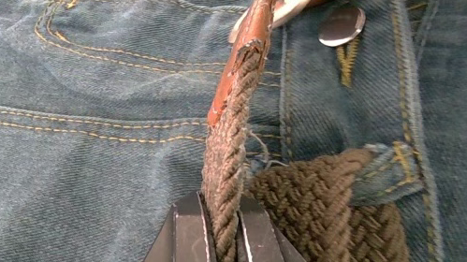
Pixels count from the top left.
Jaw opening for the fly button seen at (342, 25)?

0.7 inches

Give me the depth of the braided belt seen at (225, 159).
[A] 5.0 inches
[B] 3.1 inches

[B]

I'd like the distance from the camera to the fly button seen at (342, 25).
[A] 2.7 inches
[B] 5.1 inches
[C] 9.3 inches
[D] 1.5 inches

[B]

